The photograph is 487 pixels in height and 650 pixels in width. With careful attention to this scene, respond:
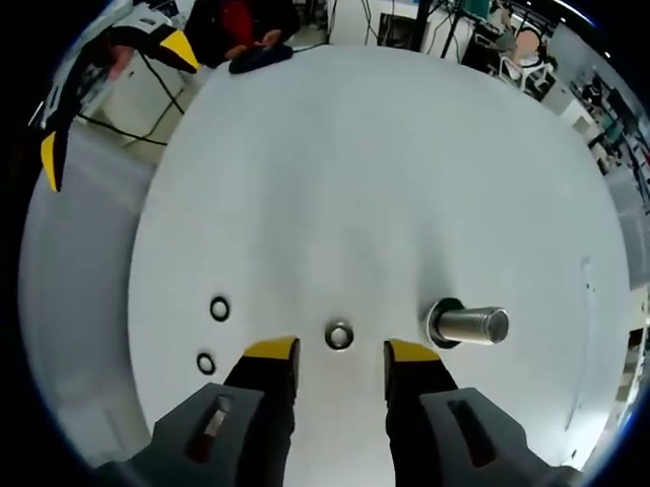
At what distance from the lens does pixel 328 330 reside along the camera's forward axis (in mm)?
136

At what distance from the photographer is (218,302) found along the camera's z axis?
141mm

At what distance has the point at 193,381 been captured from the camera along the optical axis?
0.121 metres

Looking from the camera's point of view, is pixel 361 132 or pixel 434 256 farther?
pixel 361 132

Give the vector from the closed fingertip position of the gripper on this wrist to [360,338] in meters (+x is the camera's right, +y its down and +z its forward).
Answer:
(0.014, -0.002, 0.009)

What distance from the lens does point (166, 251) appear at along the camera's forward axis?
15.3cm

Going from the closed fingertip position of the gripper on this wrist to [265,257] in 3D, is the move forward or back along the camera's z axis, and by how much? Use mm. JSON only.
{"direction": "forward", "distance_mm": 26}

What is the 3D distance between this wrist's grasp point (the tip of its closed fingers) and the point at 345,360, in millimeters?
15

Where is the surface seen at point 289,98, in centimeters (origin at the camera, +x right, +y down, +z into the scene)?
(-5.0, -17.6, 20.6)

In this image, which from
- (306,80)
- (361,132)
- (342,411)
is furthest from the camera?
(306,80)

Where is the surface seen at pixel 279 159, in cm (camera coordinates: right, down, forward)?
(-4.7, -7.9, 17.7)

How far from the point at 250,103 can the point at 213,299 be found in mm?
225

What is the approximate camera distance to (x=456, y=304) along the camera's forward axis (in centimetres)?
12.5

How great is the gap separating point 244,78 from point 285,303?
1.064 ft

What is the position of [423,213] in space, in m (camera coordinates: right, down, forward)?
(0.073, -0.028, 0.161)

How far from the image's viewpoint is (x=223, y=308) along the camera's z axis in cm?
14.0

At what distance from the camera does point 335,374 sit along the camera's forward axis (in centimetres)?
12.7

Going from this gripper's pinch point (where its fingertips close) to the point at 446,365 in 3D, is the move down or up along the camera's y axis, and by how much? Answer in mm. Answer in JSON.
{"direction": "down", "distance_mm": 25}

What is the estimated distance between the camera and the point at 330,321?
0.138 meters

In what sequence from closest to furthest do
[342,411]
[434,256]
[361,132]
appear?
[342,411] → [434,256] → [361,132]

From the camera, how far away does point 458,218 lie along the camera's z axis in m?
0.160

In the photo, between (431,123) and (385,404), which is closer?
(385,404)

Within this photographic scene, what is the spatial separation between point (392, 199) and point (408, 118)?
115 mm

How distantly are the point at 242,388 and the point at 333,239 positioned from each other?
114mm

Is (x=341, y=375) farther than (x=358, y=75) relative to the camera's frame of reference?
No

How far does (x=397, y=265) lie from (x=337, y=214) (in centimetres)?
5.8

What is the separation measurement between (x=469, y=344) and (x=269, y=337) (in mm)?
149
